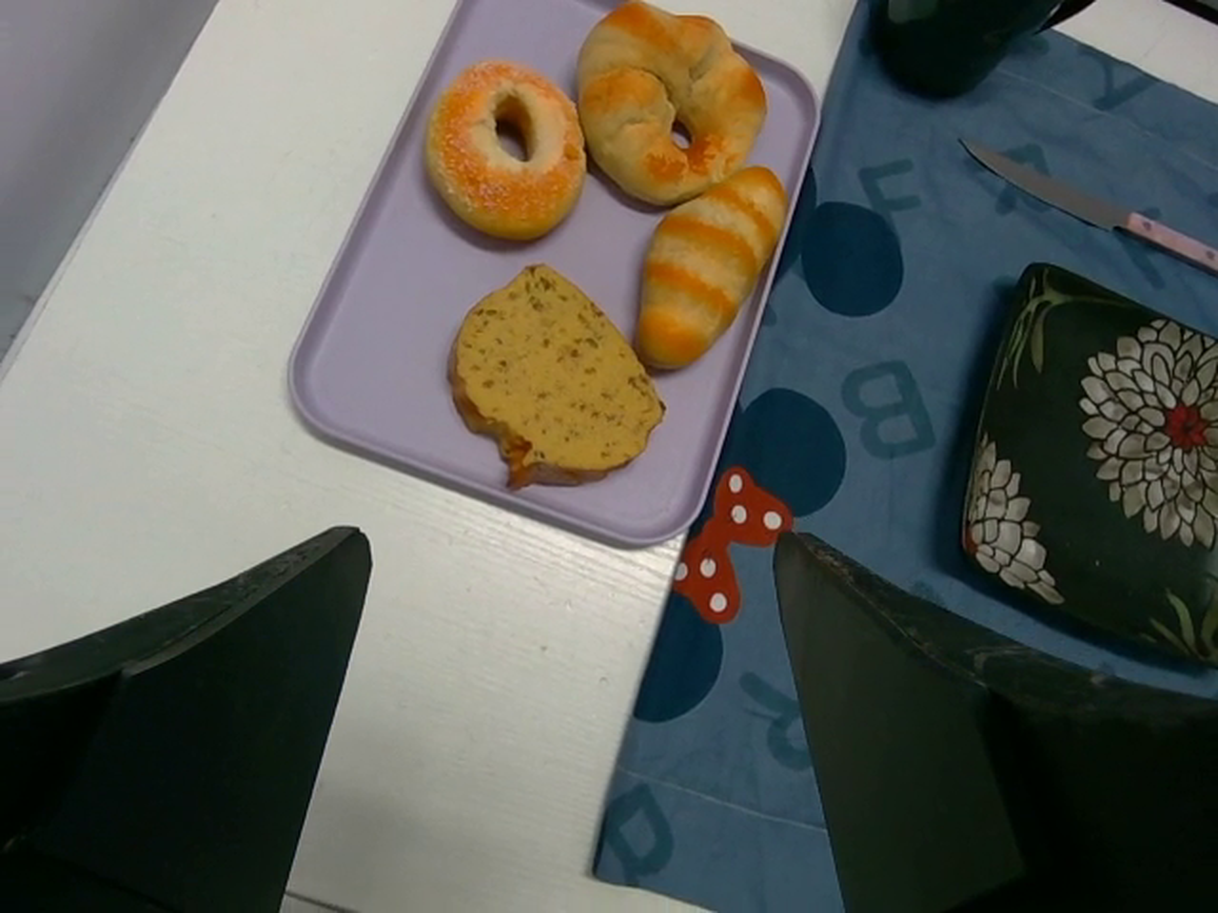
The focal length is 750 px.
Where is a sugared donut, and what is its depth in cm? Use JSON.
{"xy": [509, 198], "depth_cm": 38.0}
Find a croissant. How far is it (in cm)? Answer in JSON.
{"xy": [712, 246], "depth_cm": 38.7}
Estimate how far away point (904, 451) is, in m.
0.420
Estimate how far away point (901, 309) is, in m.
0.437
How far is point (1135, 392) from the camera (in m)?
0.443
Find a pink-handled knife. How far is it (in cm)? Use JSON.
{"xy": [1100, 213], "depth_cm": 47.2}
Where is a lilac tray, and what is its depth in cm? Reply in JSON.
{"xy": [370, 388], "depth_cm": 38.1}
